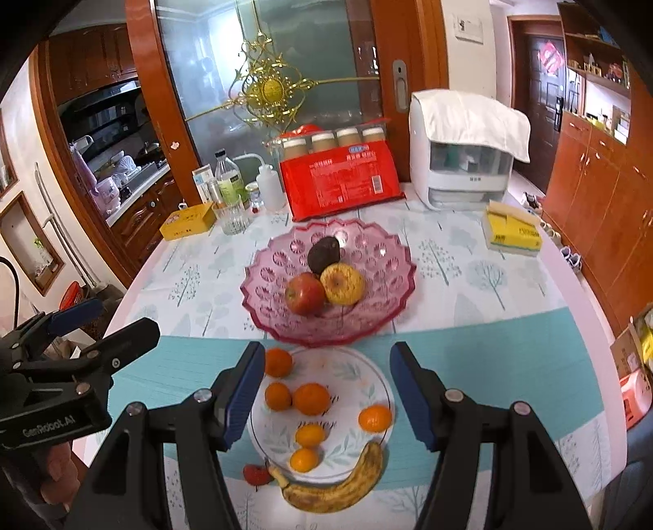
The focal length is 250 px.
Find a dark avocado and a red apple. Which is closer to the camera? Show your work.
Dark avocado: at (323, 253), depth ≈ 41.1 cm
Red apple: at (304, 294), depth ≈ 36.6 cm
Comparison: 36.6 < 41.1
Closer to the camera: red apple
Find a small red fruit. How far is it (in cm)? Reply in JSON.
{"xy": [256, 474], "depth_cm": 22.4}
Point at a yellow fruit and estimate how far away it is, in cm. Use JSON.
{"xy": [341, 283], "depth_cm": 38.3}
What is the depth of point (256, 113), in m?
0.587
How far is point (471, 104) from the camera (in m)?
0.371
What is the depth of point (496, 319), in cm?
34.6
